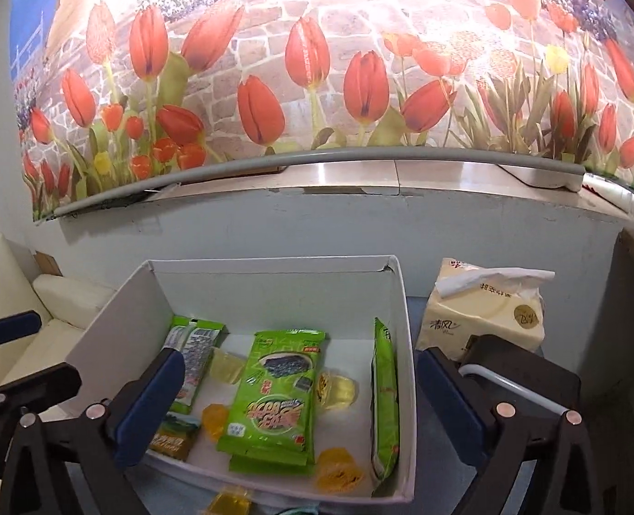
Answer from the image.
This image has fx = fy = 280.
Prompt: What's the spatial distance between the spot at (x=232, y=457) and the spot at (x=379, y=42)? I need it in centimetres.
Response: My estimate is 48.3 centimetres.

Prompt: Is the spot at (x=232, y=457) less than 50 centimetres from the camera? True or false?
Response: true

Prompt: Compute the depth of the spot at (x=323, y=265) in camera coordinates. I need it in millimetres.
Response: About 270 millimetres.

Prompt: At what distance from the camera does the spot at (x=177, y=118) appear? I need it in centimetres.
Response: Looks like 35.4 centimetres.

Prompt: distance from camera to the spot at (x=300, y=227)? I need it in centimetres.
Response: About 45.0 centimetres.

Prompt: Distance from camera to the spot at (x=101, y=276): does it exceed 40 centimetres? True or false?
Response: true

